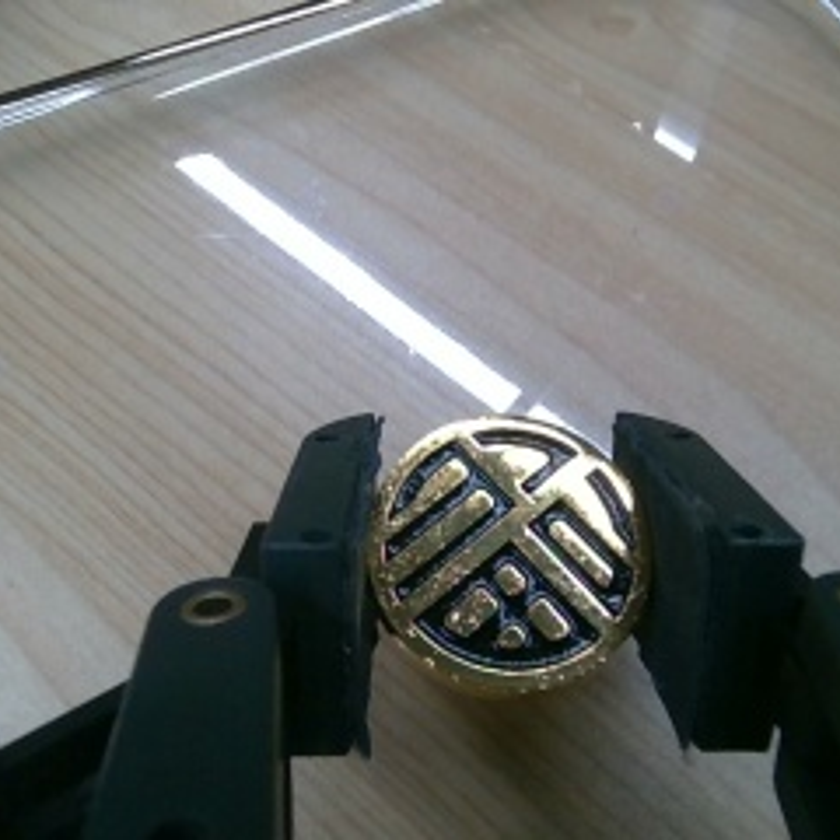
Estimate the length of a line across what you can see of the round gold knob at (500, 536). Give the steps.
Actual size ≈ 3.1 cm
Endpoints: (475, 422), (535, 689)
Size in the image = sqrt((535 - 475)^2 + (689 - 422)^2) = 274 px
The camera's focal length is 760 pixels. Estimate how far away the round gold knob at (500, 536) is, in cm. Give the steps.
Distance from the camera = focal length * actual size / size in the image = 760 * 3.1 / 274 = 8.6 cm
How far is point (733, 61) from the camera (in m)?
0.17
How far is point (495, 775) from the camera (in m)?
0.11
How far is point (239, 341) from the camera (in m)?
0.14
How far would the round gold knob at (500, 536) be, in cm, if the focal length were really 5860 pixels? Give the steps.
Distance from the camera = focal length * actual size / size in the image = 5860 * 3.1 / 274 = 66.3 cm
